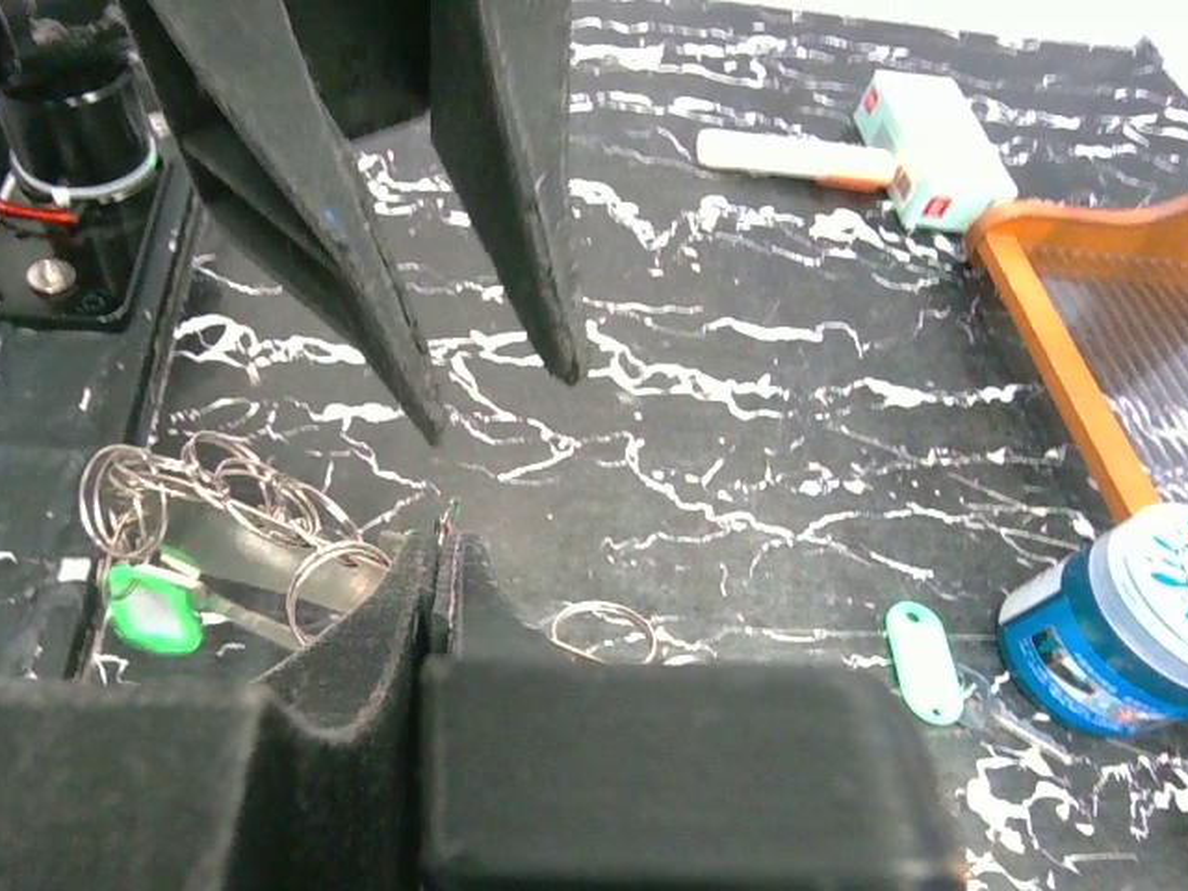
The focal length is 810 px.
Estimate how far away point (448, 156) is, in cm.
17.3
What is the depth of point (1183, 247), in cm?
44.8
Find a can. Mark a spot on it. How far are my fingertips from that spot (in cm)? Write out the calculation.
Where the fingertips would meet: pixel (441, 549), depth ≈ 14.9 cm
Can: pixel (1135, 626), depth ≈ 26.6 cm
Forward = object depth - fingertip depth = 26.6 - 14.9 = 11.7 cm
Right of the fingertips ≈ 22.6 cm
Down from the fingertips ≈ 4.0 cm
Distance = sqrt(forward^2 + right^2 + down^2) = sqrt(11.7^2 + 22.6^2 + 4.0^2) = 25.8 cm
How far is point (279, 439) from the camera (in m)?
0.33
